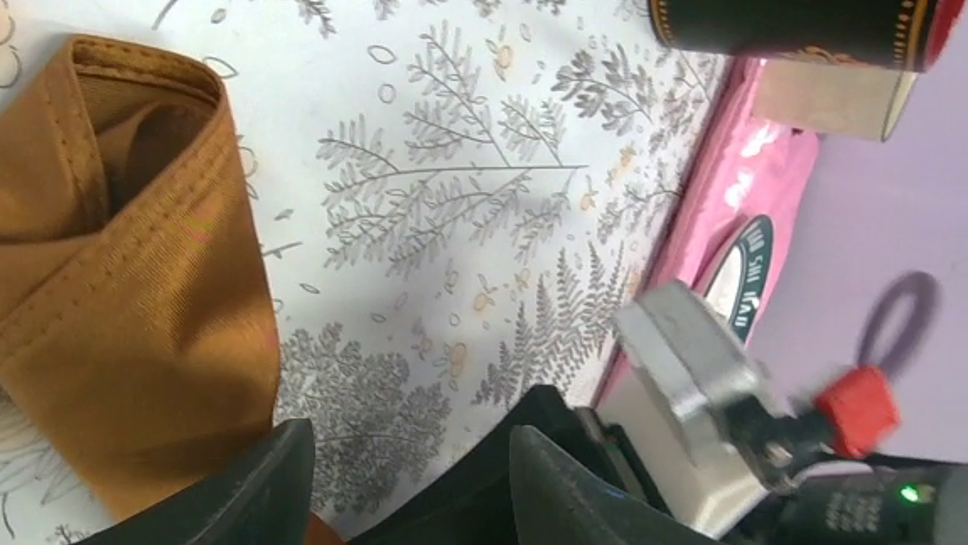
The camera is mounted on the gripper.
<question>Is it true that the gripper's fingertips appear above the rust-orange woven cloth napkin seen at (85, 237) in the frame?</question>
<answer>No.</answer>
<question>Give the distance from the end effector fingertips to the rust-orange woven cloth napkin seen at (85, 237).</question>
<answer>Looks like 7.8 centimeters.</answer>
